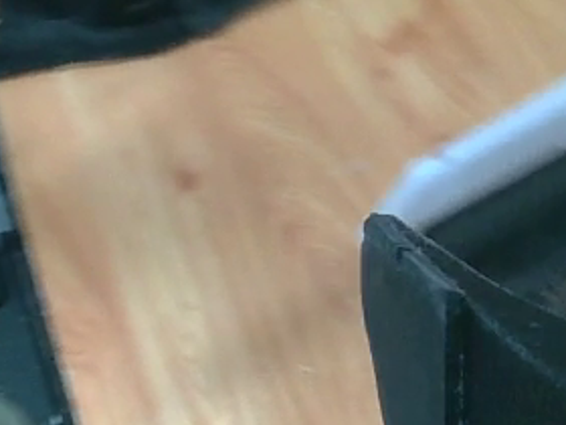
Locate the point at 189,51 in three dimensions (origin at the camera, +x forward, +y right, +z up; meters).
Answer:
(0.597, -0.066, 0.112)

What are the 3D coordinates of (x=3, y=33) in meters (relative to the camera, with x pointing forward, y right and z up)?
(0.625, -0.211, 0.134)

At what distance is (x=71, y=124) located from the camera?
59.8 cm

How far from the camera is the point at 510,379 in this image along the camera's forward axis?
0.09m

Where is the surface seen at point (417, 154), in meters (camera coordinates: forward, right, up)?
(0.534, 0.079, 0.036)

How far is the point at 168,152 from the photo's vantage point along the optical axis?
57.3cm

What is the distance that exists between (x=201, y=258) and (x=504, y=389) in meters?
0.46

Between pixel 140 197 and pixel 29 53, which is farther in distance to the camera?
pixel 29 53

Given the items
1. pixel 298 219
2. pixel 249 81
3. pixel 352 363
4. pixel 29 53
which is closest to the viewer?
pixel 352 363

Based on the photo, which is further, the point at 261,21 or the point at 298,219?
the point at 261,21

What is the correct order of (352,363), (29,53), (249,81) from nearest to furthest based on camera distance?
(352,363) → (249,81) → (29,53)

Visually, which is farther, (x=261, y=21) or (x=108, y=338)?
(x=261, y=21)

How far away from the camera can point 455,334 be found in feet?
0.34

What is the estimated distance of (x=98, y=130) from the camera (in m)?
0.59

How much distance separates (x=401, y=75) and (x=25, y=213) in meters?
0.27

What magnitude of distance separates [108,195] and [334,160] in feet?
0.50

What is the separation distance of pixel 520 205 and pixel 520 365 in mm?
412

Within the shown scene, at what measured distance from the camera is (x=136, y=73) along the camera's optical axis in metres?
0.60

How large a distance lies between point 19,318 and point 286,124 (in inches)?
8.38

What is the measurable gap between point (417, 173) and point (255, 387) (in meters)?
0.16

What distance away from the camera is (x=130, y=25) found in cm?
59.9

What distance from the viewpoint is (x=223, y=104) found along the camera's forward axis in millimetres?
576

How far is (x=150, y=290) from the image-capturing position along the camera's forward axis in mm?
543
